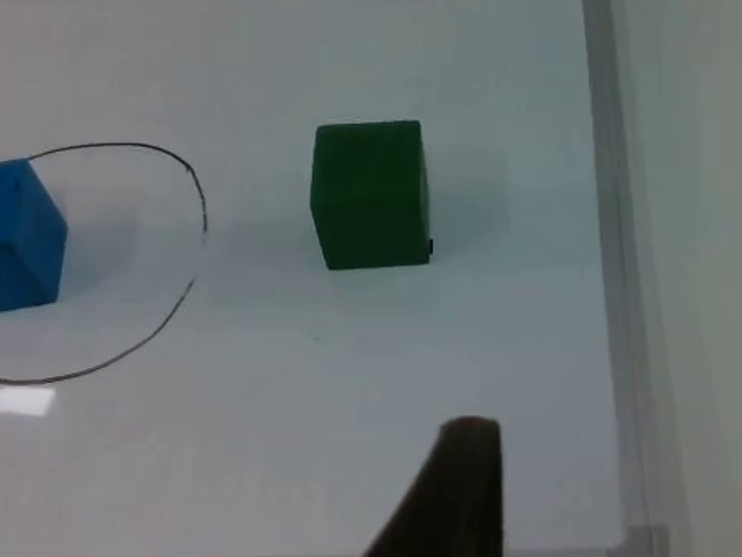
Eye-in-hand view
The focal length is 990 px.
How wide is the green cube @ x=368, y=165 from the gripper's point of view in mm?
50 mm
